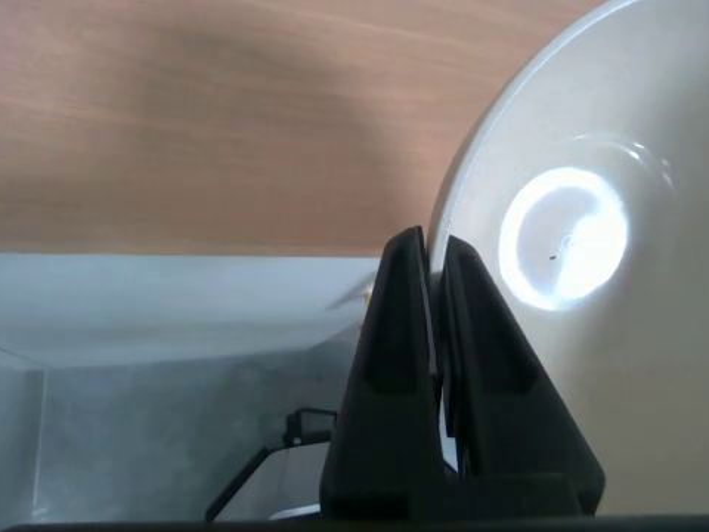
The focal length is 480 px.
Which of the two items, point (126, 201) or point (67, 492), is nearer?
point (126, 201)

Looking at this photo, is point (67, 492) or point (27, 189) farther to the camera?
point (67, 492)

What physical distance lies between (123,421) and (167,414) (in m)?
0.072

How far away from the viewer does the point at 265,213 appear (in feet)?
0.866

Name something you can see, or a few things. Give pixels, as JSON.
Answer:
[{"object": "deep bowl", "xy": [663, 238]}]

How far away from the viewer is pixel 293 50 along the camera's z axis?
286mm

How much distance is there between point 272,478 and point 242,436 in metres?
0.255

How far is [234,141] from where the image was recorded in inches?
10.51

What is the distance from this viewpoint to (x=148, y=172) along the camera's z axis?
0.251m

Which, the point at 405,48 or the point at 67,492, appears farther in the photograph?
the point at 67,492

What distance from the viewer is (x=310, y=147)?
280mm

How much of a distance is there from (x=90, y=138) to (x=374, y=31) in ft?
0.569

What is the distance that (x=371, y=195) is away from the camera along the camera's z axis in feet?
0.940

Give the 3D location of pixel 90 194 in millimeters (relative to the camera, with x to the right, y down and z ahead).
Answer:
(-125, -34, 241)

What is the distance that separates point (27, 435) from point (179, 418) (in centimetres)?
22.8

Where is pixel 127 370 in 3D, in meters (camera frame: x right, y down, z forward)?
(-0.408, 0.189, 0.906)

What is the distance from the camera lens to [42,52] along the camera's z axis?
0.245 metres

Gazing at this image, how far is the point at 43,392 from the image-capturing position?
0.857 m
